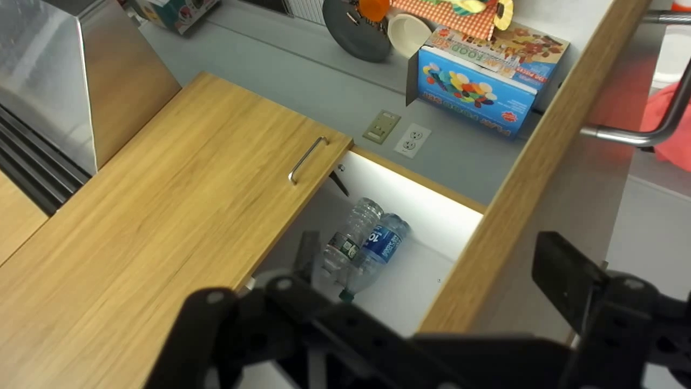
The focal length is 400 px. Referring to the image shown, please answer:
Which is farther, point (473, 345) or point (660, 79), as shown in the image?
point (660, 79)

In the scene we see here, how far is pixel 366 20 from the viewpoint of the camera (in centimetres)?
116.2

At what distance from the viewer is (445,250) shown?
0.895 m

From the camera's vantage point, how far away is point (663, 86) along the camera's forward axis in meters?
0.837

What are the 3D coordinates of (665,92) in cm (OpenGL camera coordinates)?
(66.4, 21.4, -82.7)

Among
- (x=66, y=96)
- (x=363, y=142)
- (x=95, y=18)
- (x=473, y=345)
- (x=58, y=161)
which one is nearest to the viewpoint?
(x=473, y=345)

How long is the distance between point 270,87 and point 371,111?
0.398m

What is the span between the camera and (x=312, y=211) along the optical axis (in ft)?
3.276

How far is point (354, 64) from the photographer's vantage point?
133.9cm

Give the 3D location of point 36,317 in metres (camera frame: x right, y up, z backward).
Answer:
(-0.554, -0.219, -0.707)

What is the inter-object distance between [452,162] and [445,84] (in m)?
0.221

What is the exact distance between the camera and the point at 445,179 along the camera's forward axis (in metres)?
1.076

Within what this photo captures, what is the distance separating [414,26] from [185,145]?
0.695 metres

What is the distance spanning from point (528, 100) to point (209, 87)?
0.719 metres

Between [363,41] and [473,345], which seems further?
[363,41]

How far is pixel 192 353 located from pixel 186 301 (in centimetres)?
2.2

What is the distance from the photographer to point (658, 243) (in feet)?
2.928

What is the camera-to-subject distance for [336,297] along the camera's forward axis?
893 mm

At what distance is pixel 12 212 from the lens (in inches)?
33.52

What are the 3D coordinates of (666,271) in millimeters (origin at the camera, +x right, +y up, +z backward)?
(696, -166, -862)

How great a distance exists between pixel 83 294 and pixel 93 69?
0.420 m

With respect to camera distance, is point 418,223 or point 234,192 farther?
point 418,223

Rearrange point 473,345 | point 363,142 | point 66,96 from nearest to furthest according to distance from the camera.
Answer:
point 473,345, point 66,96, point 363,142
